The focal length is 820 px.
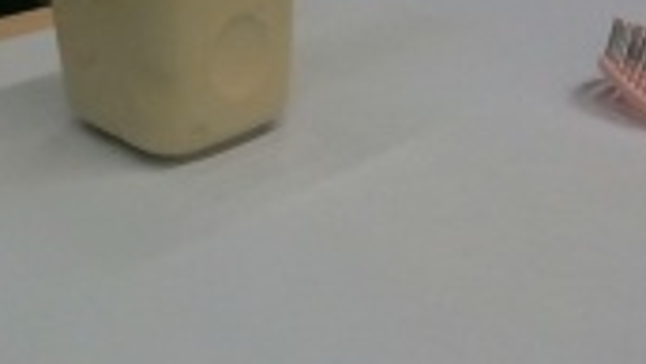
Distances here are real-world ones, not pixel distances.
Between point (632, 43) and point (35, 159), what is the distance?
296mm

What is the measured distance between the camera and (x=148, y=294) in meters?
0.262

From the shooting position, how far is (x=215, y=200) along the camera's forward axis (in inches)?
12.54

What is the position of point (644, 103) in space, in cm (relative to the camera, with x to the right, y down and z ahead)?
(15.1, -3.6, 40.4)

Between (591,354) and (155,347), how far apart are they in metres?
0.132

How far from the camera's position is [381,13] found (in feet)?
1.770

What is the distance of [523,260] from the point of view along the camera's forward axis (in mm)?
293

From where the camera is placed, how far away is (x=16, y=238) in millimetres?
287

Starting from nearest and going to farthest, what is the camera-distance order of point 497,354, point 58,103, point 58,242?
point 497,354
point 58,242
point 58,103

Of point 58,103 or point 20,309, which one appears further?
point 58,103

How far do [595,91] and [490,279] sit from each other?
0.194 meters

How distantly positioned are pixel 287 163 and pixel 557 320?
136mm

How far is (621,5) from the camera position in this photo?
0.573m

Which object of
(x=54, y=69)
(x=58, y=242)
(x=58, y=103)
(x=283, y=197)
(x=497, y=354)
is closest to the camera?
(x=497, y=354)

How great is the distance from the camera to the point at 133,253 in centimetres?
28.4

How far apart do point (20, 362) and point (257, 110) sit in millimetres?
165

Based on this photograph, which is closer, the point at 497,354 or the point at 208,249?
the point at 497,354

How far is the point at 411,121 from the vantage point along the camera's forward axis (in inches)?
15.52

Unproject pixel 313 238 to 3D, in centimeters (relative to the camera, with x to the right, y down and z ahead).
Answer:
(-0.4, 2.1, 29.8)

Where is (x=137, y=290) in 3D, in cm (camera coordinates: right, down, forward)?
(-6.2, 3.6, 26.4)

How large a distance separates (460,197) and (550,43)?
0.208m

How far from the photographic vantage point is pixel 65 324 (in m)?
0.246
